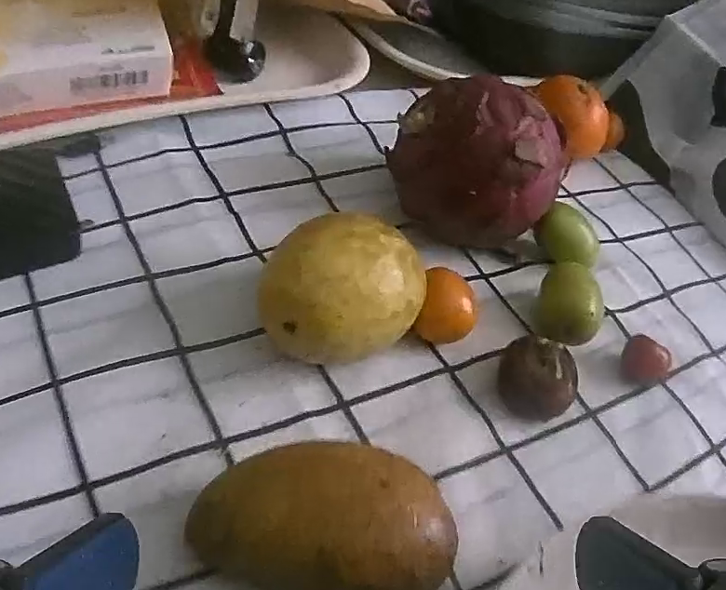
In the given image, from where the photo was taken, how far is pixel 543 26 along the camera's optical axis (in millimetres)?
398

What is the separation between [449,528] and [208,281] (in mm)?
138

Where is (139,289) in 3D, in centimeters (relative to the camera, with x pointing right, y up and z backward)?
(-8.7, 0.3, -25.9)

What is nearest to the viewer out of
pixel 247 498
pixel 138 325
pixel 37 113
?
pixel 247 498

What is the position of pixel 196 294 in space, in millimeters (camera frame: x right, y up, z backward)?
(-64, 1, -264)

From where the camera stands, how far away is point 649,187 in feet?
1.32

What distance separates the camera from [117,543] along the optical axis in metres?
0.12

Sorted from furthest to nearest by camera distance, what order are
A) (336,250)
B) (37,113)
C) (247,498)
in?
(37,113) → (336,250) → (247,498)

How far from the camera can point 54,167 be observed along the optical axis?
286mm

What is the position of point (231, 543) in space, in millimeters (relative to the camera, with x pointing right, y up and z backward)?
(-36, -67, -177)

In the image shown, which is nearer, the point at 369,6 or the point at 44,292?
the point at 44,292

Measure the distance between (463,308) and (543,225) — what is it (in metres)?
0.08

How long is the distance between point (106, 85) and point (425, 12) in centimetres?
21.1

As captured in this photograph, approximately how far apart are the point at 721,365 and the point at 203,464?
24.4cm

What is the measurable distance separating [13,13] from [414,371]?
28.6 centimetres

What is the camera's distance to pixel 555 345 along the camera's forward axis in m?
0.26

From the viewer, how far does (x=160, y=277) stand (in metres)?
0.27

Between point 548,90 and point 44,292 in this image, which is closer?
point 44,292

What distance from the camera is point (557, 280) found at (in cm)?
28.4

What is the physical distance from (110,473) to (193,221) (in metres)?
0.12

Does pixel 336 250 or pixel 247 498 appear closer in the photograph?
pixel 247 498

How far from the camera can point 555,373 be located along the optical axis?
252mm

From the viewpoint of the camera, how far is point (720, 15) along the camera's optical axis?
0.40 meters
